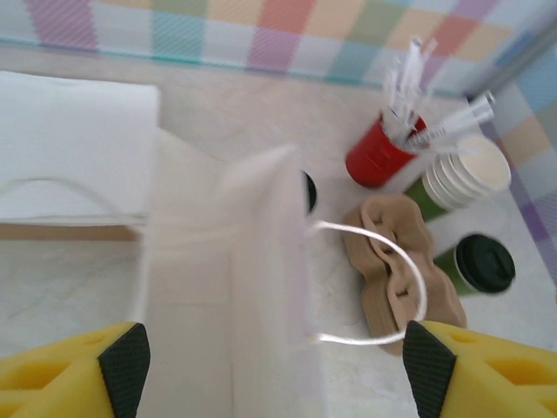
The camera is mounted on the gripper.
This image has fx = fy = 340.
how far from the white paper bag near (229, 324) are the gripper tips right now 377 millimeters
